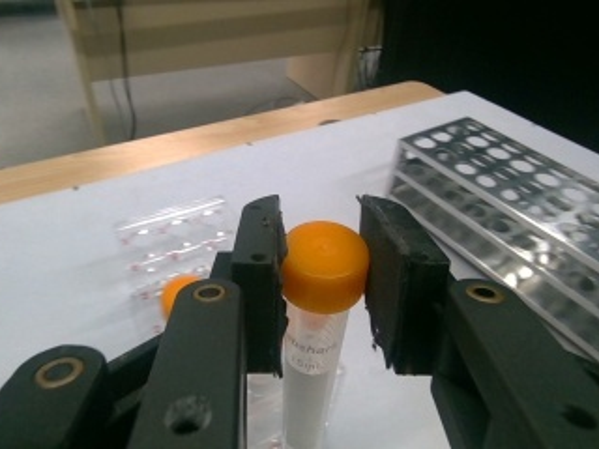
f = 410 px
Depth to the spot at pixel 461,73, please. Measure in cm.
131.0 cm
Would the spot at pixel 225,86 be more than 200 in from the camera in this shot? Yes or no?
no
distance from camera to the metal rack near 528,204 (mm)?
316 mm
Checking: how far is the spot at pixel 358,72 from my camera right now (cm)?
186.9 cm
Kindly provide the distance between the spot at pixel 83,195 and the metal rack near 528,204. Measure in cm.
39.6 cm
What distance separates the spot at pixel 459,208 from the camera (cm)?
35.5 cm
